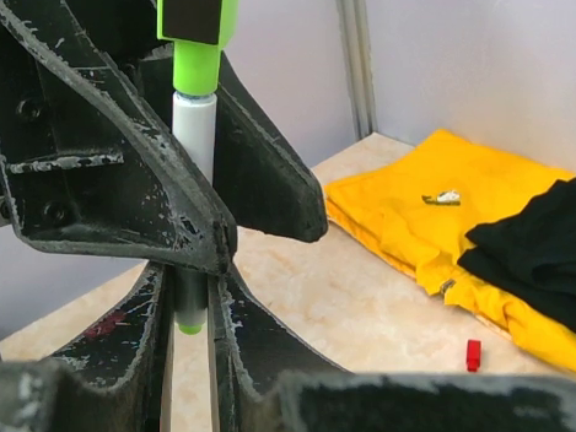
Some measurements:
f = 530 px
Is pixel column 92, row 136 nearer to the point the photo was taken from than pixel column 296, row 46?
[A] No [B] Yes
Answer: B
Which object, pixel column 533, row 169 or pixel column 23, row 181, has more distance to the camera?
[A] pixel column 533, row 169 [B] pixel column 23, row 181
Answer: A
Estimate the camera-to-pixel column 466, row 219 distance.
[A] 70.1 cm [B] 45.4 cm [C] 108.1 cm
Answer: A
